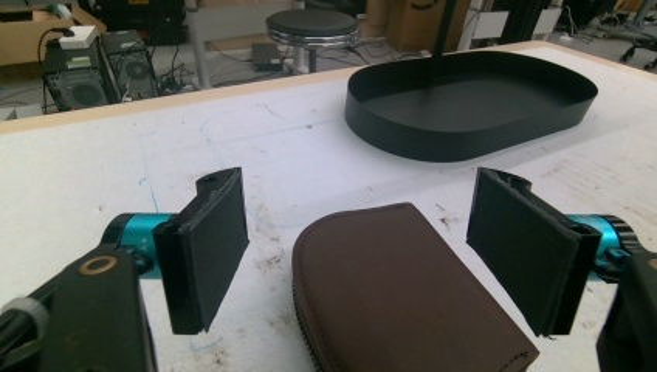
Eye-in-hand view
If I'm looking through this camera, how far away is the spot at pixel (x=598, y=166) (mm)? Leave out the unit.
295

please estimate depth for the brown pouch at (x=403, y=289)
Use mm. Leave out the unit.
154

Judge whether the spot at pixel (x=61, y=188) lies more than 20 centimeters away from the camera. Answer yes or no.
yes

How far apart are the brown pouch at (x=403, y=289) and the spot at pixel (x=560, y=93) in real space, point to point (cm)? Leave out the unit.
38.5

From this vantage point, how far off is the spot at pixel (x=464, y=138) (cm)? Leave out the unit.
27.4

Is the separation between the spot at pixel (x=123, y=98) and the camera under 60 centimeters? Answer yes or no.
no

